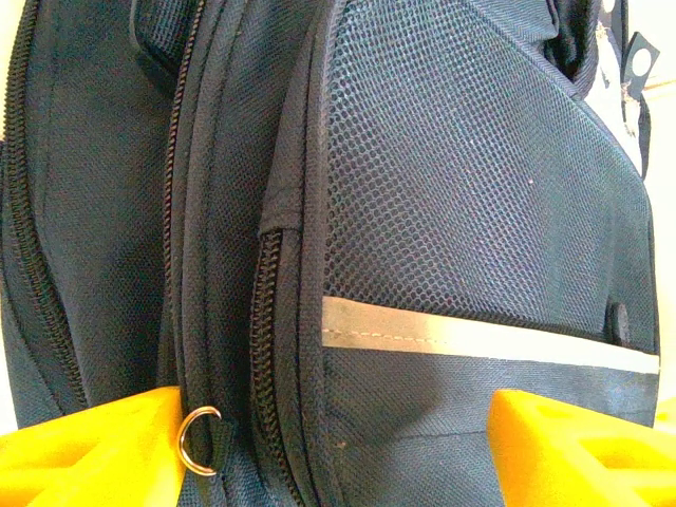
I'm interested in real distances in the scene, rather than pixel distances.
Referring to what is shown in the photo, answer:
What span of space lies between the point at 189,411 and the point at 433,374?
0.055 m

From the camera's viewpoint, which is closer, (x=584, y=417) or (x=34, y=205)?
(x=584, y=417)

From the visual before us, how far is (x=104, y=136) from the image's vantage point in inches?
3.87

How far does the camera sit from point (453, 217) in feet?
0.346

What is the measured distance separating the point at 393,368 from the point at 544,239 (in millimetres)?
70

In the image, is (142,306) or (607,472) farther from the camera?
(142,306)

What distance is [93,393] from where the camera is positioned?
0.098m

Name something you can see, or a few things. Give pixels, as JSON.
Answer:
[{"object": "metal ring", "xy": [202, 437]}]

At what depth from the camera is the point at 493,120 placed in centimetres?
11.3

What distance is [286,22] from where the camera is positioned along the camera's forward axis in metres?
0.092

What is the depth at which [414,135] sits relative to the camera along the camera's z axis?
9.8cm

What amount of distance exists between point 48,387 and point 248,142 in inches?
3.11

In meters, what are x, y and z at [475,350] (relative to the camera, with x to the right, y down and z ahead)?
(0.036, 0.024, 0.107)

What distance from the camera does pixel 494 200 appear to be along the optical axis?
0.374 feet

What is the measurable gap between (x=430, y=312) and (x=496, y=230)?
1.31 inches

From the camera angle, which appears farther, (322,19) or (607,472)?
(322,19)

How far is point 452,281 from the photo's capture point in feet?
0.340

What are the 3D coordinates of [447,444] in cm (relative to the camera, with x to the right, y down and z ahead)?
(2.8, 4.7, 10.3)
